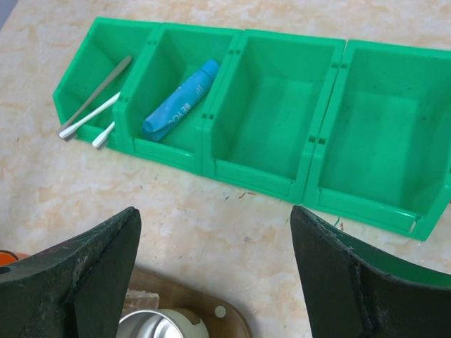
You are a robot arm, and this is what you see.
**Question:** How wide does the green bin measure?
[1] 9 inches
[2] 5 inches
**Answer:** [2]

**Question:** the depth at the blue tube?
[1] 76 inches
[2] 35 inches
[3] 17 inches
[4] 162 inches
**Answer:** [3]

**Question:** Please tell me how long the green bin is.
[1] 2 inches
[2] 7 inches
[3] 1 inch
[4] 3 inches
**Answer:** [2]

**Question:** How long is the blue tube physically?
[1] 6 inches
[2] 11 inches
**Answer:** [1]

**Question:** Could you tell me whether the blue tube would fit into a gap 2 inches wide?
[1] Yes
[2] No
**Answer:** [1]

